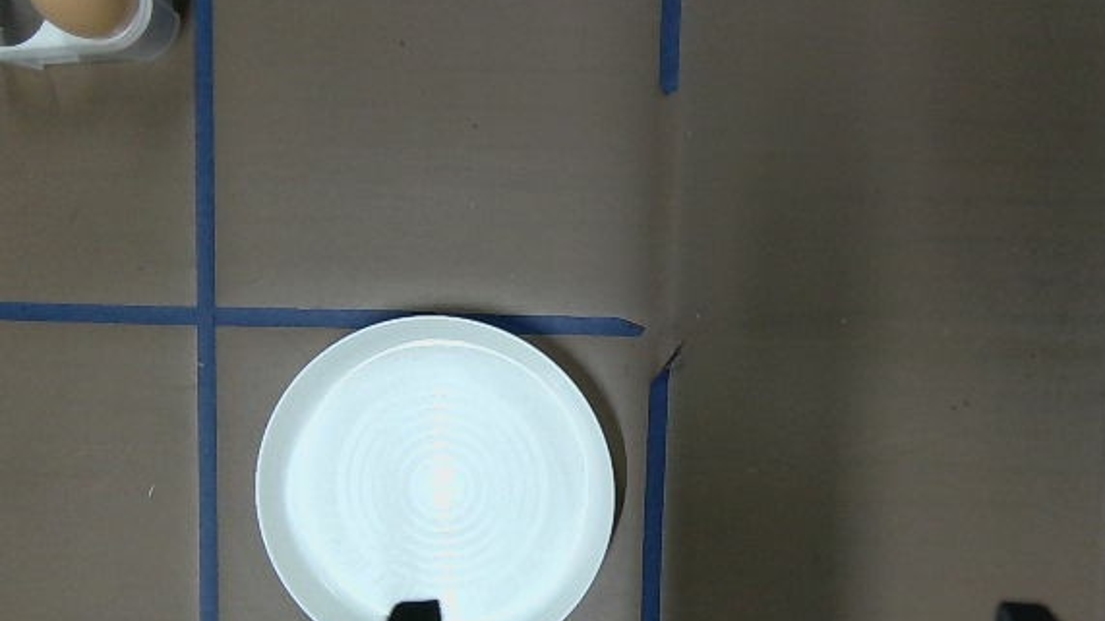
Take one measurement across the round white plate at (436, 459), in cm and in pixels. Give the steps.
Real size ≈ 18.1 cm
Opposite edges: (260, 456), (612, 522)
Size in the image = √((612 - 260)² + (522 - 456)²) = 358 px
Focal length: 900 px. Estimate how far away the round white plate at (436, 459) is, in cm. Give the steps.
Distance from the camera = focal length · real size / size in the image = 900 · 18.1 / 358 = 45.5 cm
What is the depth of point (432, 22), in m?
0.448
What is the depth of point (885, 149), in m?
0.447
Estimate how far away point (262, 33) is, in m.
0.450
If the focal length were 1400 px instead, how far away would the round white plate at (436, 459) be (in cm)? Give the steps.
Distance from the camera = focal length · real size / size in the image = 1400 · 18.1 / 358 = 70.8 cm
